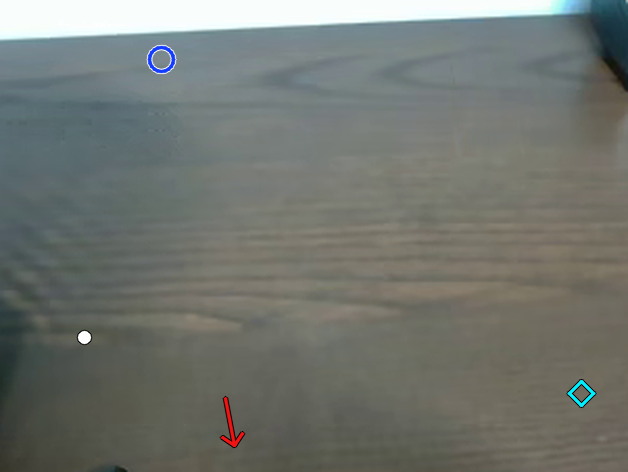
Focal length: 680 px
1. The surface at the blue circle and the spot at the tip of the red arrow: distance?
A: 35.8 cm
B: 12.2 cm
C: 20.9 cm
A
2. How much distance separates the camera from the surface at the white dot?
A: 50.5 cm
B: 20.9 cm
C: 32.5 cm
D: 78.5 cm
C
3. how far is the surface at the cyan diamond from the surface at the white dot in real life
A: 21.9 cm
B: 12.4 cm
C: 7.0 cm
A
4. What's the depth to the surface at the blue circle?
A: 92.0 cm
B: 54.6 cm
B
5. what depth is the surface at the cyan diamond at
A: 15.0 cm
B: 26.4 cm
B
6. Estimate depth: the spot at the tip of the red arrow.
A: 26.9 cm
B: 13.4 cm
A
